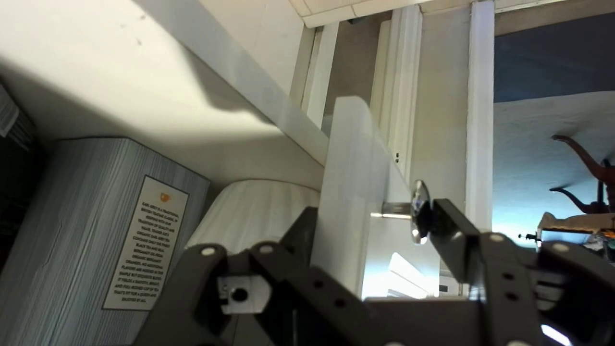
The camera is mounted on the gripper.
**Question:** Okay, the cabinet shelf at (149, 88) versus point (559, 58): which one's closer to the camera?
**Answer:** It's the cabinet shelf at (149, 88).

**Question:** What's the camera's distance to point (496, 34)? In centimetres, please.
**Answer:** 197.3 cm or so.

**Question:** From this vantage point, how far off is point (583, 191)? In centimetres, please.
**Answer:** Estimated at 377.8 cm.

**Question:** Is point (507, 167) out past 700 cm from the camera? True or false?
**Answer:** false

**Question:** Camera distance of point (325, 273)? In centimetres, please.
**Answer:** Its depth is about 9.7 cm.

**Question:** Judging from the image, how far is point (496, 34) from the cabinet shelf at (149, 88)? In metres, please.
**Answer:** roughly 2.264 m

